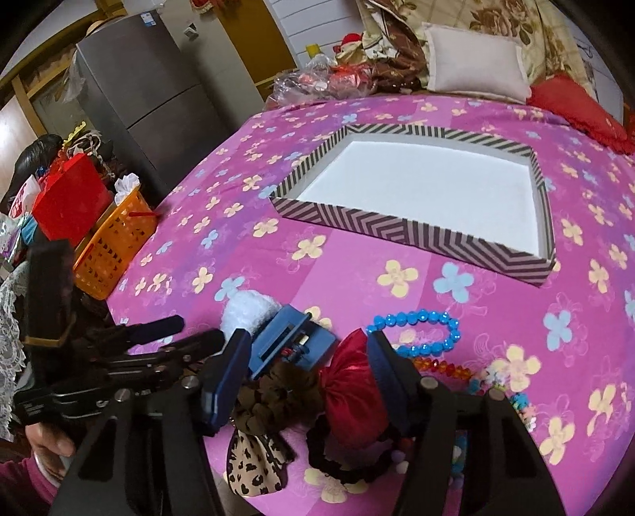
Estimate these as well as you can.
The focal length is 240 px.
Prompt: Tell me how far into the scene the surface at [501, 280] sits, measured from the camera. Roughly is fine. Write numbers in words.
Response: sixteen centimetres

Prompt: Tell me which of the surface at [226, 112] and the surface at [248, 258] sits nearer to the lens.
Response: the surface at [248, 258]

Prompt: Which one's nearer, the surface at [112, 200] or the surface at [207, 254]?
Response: the surface at [207, 254]

